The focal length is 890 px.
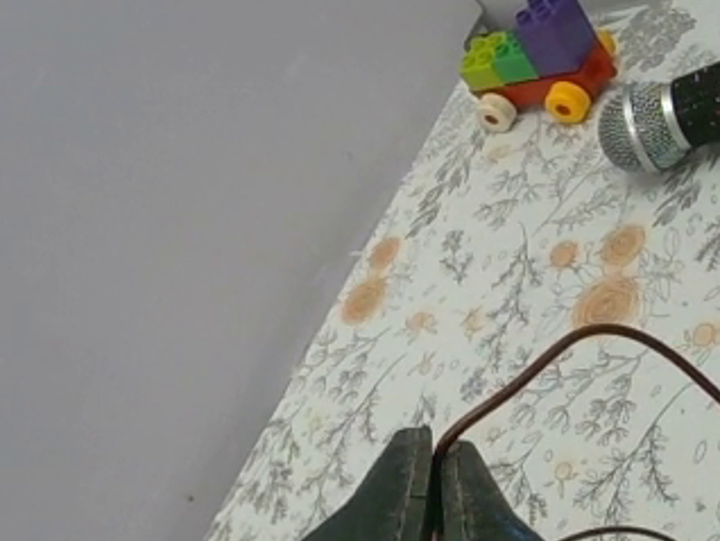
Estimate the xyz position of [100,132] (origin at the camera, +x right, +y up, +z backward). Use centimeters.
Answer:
(-15.5, 8.2, -56.2)

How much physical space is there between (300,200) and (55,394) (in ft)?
0.712

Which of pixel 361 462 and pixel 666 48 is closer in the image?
pixel 361 462

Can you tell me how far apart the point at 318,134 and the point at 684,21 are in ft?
0.869

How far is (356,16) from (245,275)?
215 millimetres

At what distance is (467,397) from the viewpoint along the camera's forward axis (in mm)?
496

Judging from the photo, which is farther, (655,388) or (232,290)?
(232,290)

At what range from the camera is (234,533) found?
56.5 centimetres

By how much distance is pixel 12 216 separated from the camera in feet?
1.737

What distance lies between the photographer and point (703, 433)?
38.0cm

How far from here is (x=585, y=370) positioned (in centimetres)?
44.9

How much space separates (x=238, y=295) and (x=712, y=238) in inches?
12.59

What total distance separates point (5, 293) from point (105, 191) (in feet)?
0.281

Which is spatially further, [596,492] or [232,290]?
[232,290]

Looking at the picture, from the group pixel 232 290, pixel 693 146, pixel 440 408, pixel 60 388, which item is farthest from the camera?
pixel 232 290

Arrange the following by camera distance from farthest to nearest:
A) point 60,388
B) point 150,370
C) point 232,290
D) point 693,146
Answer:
point 232,290
point 150,370
point 60,388
point 693,146

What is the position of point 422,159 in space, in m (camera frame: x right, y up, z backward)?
(0.049, 0.083, -0.686)

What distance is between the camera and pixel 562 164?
0.566 metres

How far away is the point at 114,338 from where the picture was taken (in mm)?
567

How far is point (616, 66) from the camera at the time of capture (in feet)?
1.891

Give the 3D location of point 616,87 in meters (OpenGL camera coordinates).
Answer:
(0.168, 0.119, -0.578)

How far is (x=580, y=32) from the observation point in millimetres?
561

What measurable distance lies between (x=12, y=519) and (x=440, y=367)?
0.870ft
